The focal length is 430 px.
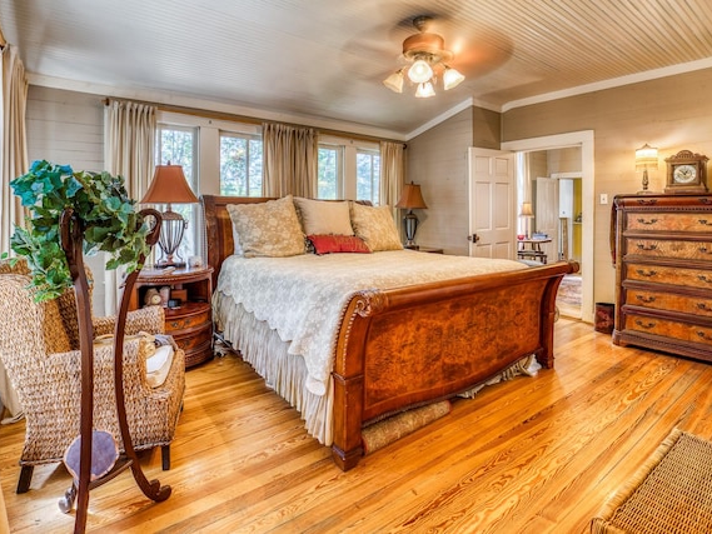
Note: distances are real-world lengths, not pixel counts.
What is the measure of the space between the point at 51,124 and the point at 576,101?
16.0 ft

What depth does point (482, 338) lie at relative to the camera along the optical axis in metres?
2.62

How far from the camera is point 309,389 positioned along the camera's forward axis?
6.57 ft

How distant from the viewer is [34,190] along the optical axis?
1269mm

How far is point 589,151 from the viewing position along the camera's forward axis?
4387mm

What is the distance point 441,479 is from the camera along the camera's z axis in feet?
6.10

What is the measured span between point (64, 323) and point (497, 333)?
2.38 m

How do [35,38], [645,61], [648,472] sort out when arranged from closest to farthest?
[648,472] < [35,38] < [645,61]

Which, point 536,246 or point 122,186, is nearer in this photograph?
point 122,186

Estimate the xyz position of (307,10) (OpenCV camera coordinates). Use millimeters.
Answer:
(-324, -1703, 2828)

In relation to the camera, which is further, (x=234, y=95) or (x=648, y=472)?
(x=234, y=95)

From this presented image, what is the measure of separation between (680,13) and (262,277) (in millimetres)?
3345

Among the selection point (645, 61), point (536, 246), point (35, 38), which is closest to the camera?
point (35, 38)

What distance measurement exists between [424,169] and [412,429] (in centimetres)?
392

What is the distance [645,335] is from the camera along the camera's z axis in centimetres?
362

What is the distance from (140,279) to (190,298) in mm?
592

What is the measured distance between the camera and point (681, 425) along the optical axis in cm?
231

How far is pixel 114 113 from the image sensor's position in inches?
140

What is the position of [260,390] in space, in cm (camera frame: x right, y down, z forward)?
(-63, 82, 282)

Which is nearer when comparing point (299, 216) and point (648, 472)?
point (648, 472)

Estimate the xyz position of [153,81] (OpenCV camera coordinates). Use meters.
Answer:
(-1.73, -1.58, 3.62)

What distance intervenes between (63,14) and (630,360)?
470 centimetres

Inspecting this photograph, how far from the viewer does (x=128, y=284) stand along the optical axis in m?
1.59
